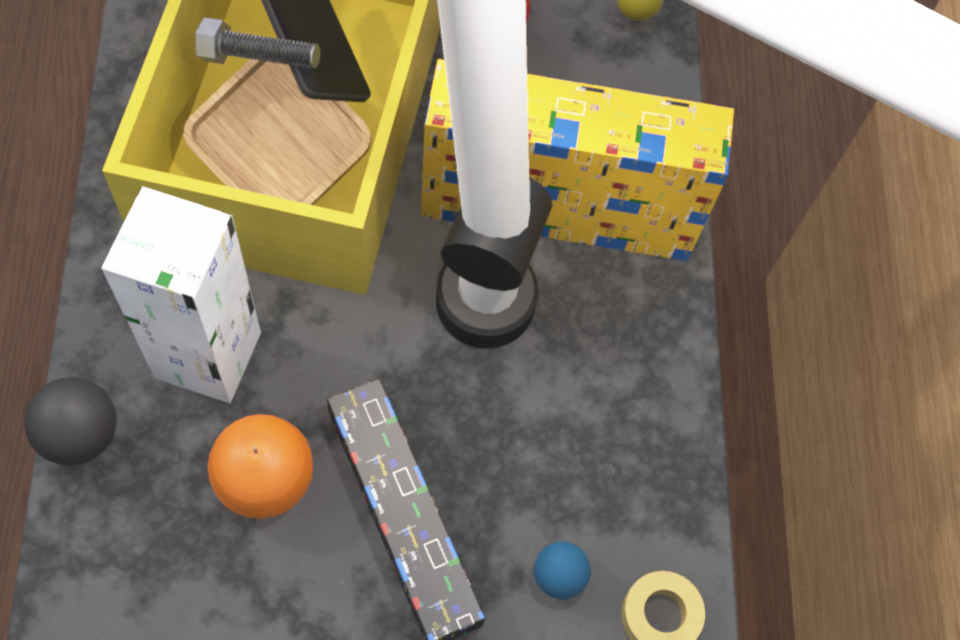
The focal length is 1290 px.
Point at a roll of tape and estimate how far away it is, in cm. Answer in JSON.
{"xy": [672, 590], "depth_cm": 96.5}
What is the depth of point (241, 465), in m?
0.931
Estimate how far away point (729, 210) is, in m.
1.884
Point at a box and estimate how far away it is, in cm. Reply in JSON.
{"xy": [405, 513], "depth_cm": 96.0}
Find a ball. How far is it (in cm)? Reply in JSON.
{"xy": [70, 421], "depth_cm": 94.2}
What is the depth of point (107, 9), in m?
1.162
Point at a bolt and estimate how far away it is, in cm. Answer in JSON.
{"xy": [254, 47], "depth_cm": 102.0}
